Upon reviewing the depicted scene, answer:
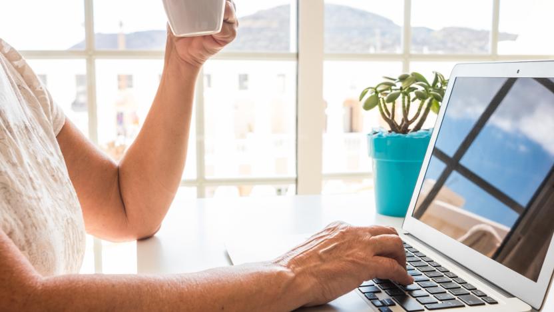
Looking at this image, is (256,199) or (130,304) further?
(256,199)

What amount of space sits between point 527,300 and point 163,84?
0.73m

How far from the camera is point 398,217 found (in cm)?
106

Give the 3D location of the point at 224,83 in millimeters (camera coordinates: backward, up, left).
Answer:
(-1979, 285, 209)

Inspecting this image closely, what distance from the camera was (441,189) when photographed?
81cm

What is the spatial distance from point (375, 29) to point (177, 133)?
4.41 ft

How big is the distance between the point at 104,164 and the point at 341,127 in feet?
4.11

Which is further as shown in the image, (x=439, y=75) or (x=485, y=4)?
(x=485, y=4)

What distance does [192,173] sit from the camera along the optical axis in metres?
1.96

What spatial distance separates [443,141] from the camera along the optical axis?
0.84 metres

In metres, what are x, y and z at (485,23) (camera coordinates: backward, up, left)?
(-2.18, 0.58, -0.90)

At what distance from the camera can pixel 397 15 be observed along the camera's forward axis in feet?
6.84

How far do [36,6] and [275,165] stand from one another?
1.07m

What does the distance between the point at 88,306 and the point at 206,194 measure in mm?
1505

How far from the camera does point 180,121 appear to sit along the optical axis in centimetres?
100

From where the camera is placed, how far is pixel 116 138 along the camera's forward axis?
1936 millimetres

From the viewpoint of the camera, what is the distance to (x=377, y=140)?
1028 mm

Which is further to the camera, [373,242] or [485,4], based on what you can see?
[485,4]

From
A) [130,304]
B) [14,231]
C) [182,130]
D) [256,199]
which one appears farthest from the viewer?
[256,199]

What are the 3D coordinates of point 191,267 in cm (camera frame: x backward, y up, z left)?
(-76, -17, 13)

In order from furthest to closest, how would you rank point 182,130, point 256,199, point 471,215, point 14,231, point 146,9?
point 146,9 → point 256,199 → point 182,130 → point 471,215 → point 14,231

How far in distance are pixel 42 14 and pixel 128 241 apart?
120 centimetres

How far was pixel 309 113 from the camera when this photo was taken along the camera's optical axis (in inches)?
78.1
